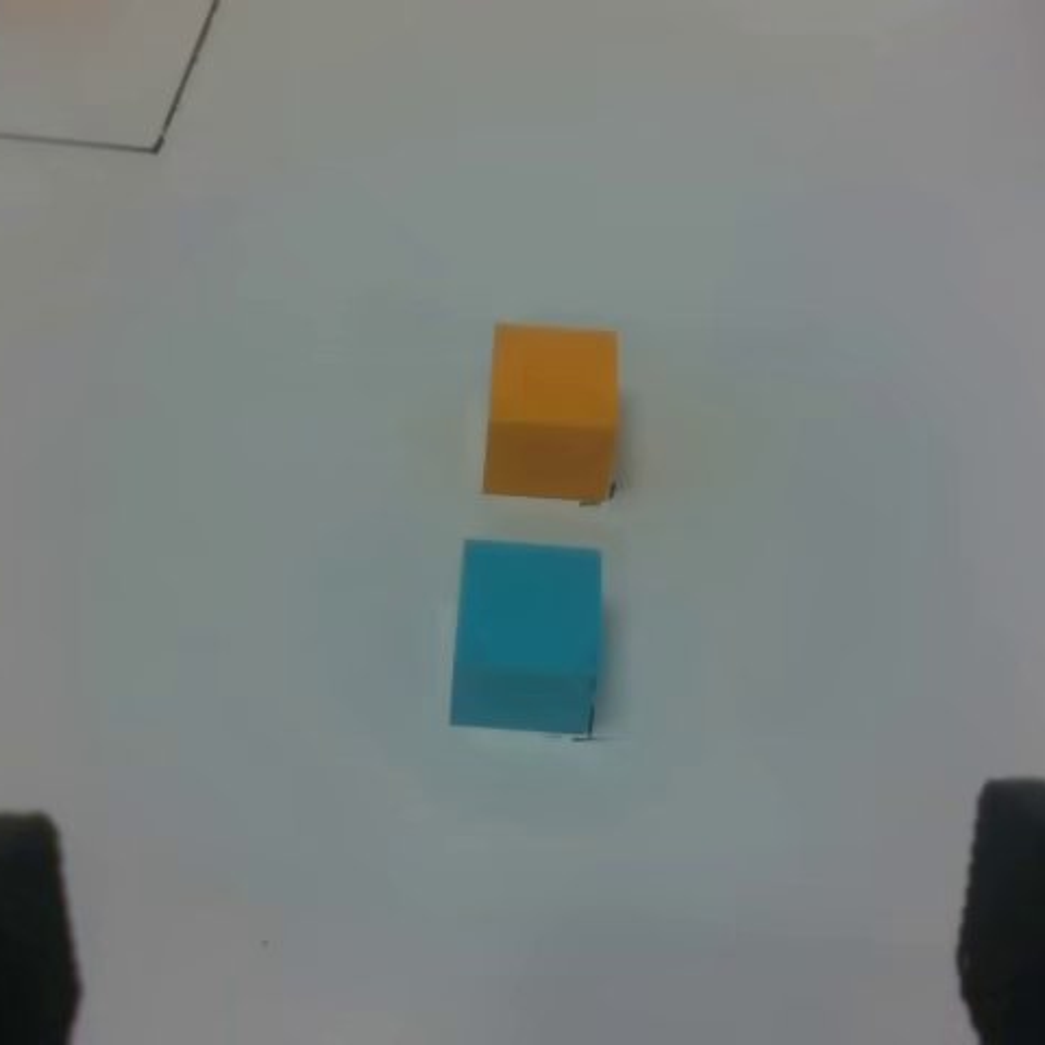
### what's the camera-frame offset from the orange block seen at x=551, y=429 to the blue cube seen at x=527, y=665 (left/right, up/down, forward/back)? Use mm.
10 mm to the left, then 68 mm down, then 47 mm back.

### Is the blue cube seen at x=527, y=665 wider than a width of 80 mm?
No.

### Considering only width, is the orange block seen at x=551, y=429 too wide to pass between fingers opened to 20 mm?
Yes.

